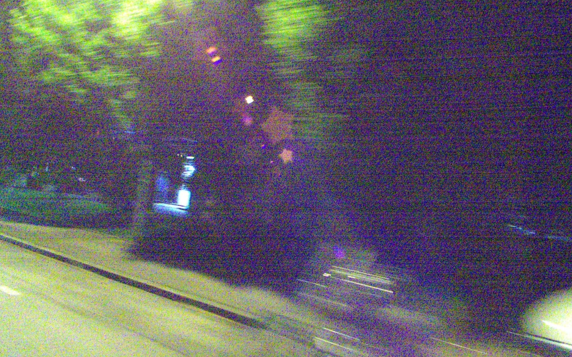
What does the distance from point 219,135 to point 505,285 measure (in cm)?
716

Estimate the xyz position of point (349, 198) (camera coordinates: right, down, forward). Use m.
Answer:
(1.41, 0.44, 8.53)

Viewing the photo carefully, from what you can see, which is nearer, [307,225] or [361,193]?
[361,193]

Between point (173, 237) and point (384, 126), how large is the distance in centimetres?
678

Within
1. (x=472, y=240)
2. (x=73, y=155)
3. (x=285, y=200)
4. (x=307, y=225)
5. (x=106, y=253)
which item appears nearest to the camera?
(x=106, y=253)

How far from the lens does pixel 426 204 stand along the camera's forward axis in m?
6.97

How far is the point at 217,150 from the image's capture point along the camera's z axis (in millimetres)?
9447

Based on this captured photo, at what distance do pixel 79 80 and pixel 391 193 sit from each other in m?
9.30

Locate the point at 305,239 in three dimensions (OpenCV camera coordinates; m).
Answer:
(0.66, 1.95, 12.61)

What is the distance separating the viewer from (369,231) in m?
8.62

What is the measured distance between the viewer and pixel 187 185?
995cm

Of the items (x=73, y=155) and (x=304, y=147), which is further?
(x=73, y=155)

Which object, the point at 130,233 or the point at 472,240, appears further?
the point at 472,240

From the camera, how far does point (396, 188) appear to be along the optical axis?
6.85 meters

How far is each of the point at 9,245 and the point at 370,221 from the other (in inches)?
294

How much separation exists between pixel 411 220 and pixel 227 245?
15.9 feet

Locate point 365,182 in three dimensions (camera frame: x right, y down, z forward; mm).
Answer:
(1435, 80, 6917)

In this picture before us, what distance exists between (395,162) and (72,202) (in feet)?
53.4

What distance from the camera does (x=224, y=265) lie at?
838cm

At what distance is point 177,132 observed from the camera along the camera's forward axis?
8919 millimetres

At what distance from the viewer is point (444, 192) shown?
6989mm

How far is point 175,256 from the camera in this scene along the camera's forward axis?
883cm

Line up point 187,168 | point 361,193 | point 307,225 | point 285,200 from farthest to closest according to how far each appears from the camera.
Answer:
1. point 285,200
2. point 307,225
3. point 187,168
4. point 361,193
